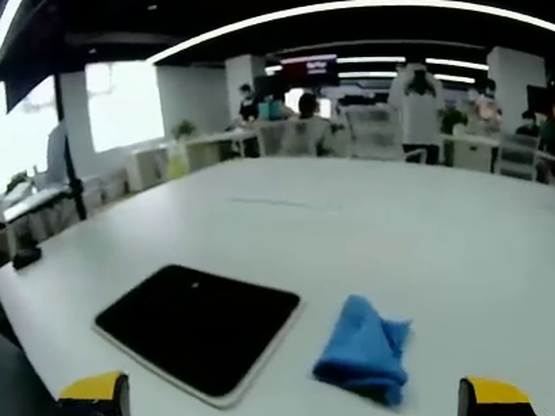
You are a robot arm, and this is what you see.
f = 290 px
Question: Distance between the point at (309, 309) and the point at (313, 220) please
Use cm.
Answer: 26.8 cm.

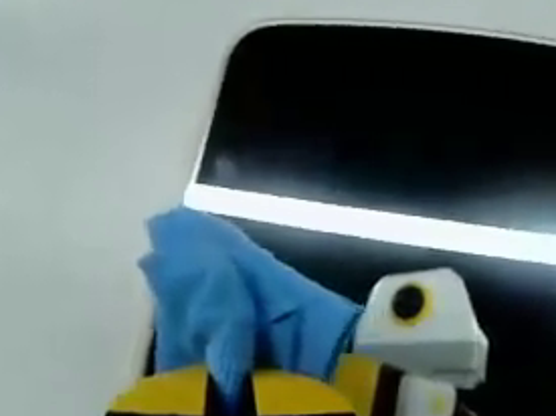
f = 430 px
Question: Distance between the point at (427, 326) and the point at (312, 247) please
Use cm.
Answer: 4.5 cm.

